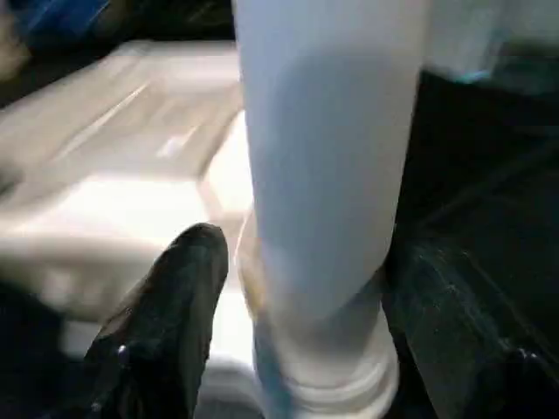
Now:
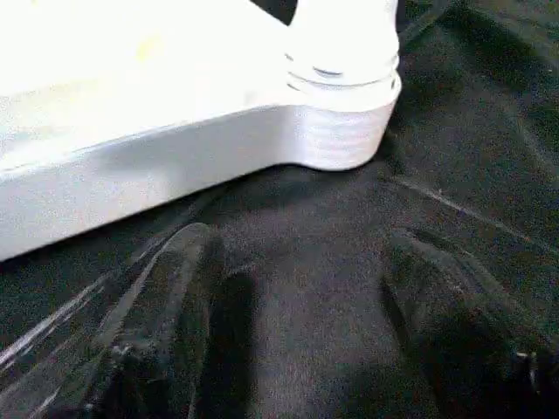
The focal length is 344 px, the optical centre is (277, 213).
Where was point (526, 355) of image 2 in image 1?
on the gripper
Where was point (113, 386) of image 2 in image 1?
on the gripper
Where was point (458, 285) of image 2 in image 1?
on the gripper
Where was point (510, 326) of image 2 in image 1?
on the gripper
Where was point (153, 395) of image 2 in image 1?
on the gripper
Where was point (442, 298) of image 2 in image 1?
on the gripper
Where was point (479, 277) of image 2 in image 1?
on the gripper
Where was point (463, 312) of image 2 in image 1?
on the gripper
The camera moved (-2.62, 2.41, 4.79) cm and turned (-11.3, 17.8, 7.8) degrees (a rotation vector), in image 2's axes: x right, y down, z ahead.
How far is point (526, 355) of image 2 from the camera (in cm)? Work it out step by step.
In image 1: it moves with the camera, so can't triangulate
Estimated depth ≈ 5.5 cm
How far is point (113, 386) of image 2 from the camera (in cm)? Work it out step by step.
In image 1: it moves with the camera, so can't triangulate
Estimated depth ≈ 5.3 cm
